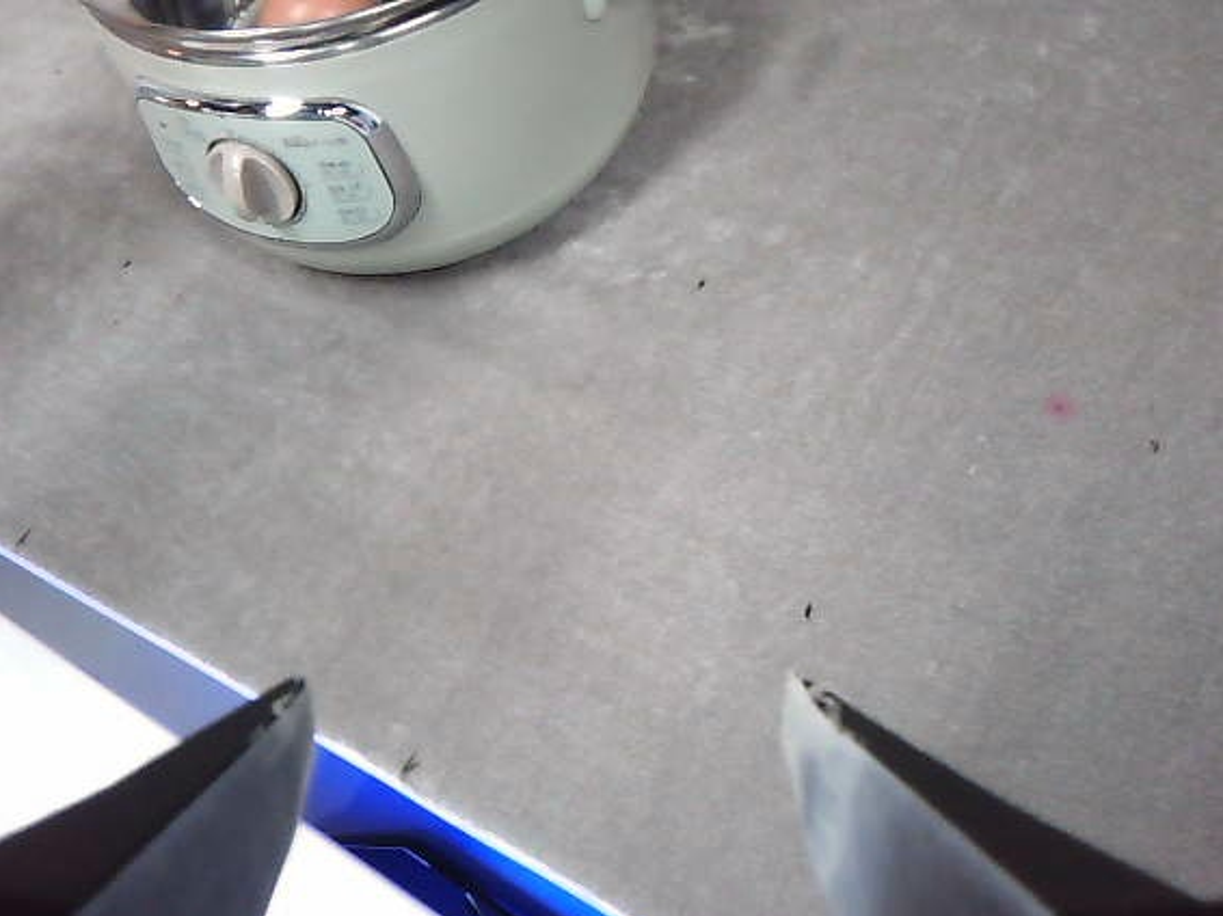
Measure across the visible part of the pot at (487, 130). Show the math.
Real size ≈ 20.2 cm
Edge pixels: (152, 138), (621, 138)
Size in pixels = 621 − 152 = 469 px
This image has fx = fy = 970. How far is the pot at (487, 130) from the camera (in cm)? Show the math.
Distance = focal length × real size ÷ size in pixels = 970 × 20.2 ÷ 469 = 41.8 cm
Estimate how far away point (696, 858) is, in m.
0.334
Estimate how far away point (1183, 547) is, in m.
0.353
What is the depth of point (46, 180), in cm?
54.3
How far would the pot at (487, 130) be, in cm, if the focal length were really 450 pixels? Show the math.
Distance = focal length × real size ÷ size in pixels = 450 × 20.2 ÷ 469 = 19.4 cm
